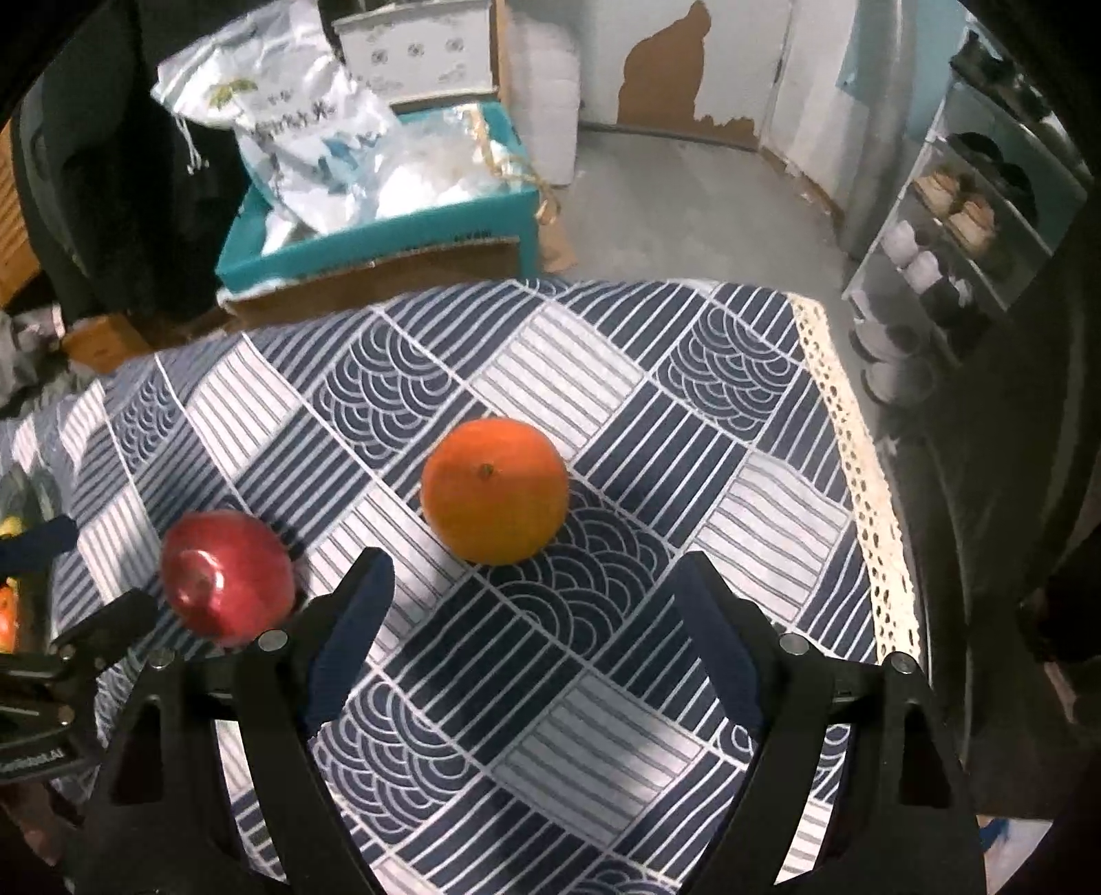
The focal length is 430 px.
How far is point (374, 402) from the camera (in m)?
0.24
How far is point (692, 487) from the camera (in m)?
0.21
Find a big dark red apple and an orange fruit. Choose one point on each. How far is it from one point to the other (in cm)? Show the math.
Big dark red apple: at (227, 573), depth ≈ 14.7 cm
Orange fruit: at (495, 482), depth ≈ 16.7 cm
Difference across the image ≈ 12.8 cm
Depth difference = 16.7 - 14.7 = 2.0 cm
Straight-line distance = √(difference across the image² + depth difference²) = √(12.8² + 2.0²) = 13.0 cm
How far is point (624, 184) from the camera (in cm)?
101.1
